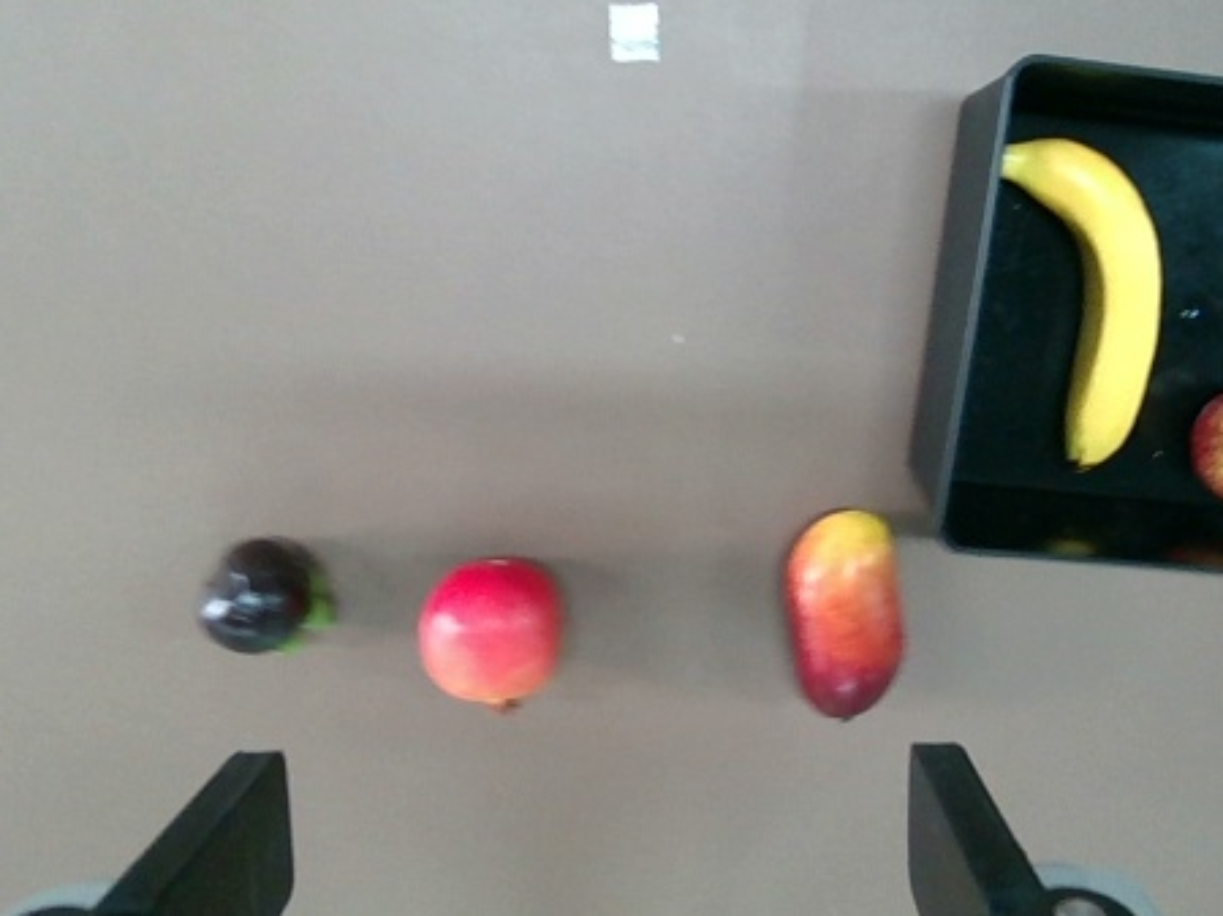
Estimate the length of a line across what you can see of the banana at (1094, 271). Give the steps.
True span ≈ 16.3 cm
Edges: (1064, 140), (1131, 429)
Span in pixels = √((1131 − 1064)² + (429 − 140)²) = 297 px
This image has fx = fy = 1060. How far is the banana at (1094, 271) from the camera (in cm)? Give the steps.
Depth = focal length × true span ÷ span in pixels = 1060 × 16.3 ÷ 297 = 58.2 cm
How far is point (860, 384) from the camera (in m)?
0.61
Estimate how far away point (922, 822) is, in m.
0.14
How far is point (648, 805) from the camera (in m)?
0.65
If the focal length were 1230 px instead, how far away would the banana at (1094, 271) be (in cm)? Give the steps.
Depth = focal length × true span ÷ span in pixels = 1230 × 16.3 ÷ 297 = 67.5 cm
